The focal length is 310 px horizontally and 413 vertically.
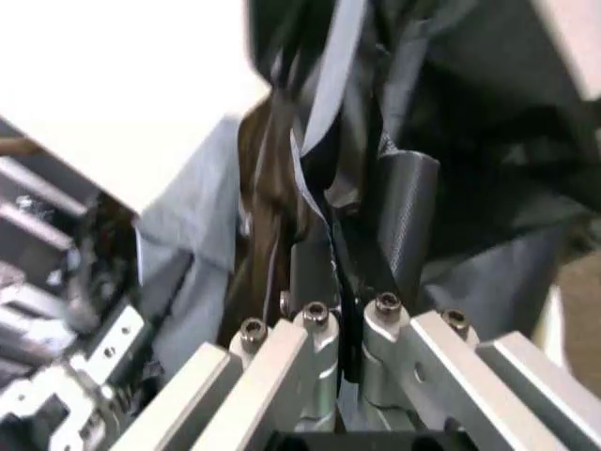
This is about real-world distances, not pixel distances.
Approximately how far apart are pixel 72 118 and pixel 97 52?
14.3 cm

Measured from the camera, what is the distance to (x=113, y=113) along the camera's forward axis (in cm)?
55.4

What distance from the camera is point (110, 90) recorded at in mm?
525

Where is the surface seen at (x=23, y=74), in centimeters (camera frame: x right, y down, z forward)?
(-46.5, -19.3, 51.8)

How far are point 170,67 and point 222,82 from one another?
8.3 centimetres

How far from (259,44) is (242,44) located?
9.8cm

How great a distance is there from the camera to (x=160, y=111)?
544 mm

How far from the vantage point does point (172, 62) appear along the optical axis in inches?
19.13

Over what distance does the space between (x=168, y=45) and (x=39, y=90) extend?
0.265 meters

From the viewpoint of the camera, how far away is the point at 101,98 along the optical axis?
1.755 ft

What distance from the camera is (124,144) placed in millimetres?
596

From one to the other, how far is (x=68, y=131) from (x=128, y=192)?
0.458ft

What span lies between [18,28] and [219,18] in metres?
0.318

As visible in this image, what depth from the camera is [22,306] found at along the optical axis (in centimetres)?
91.5

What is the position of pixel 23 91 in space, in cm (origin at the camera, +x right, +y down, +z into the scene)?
(-48.3, -17.9, 53.9)

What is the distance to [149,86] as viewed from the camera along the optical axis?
0.516 meters

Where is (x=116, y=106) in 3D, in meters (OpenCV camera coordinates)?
(-0.321, -0.161, 0.544)

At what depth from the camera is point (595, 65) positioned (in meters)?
0.434
